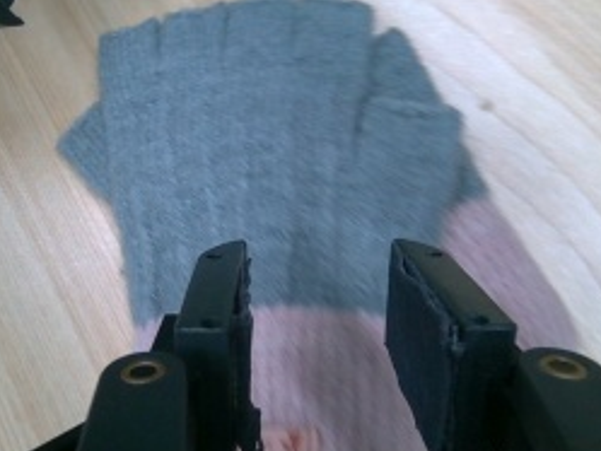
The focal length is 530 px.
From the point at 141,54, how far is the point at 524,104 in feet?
0.416

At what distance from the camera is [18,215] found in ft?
0.584

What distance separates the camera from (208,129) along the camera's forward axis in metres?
0.167

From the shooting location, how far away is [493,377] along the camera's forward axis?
0.237 feet

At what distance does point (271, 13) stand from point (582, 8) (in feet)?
0.330

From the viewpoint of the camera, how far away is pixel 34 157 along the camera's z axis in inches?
7.16

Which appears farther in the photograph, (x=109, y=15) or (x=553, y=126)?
(x=109, y=15)

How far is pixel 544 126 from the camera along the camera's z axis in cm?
16.8

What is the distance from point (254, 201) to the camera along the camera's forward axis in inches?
6.35

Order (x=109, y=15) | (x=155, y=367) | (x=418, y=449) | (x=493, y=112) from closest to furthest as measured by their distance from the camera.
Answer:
(x=155, y=367), (x=418, y=449), (x=493, y=112), (x=109, y=15)

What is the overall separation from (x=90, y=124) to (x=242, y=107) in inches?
2.17

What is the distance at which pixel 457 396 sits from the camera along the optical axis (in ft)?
0.239

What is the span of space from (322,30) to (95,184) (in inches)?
3.61

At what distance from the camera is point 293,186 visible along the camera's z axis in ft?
0.525

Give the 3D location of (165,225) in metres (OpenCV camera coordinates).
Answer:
(-0.043, 0.000, 0.165)

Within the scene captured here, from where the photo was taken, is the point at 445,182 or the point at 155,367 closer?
the point at 155,367

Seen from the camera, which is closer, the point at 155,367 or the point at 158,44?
the point at 155,367

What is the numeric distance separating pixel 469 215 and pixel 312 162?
1.99 inches

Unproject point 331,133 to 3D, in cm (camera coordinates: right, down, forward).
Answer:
(0.9, -2.8, 16.3)

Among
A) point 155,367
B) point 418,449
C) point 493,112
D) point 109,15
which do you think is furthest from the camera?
point 109,15

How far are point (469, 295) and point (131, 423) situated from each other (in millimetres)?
51

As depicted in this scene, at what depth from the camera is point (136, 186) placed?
0.169 m

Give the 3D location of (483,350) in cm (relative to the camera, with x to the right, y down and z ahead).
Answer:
(2.5, 1.7, 7.1)
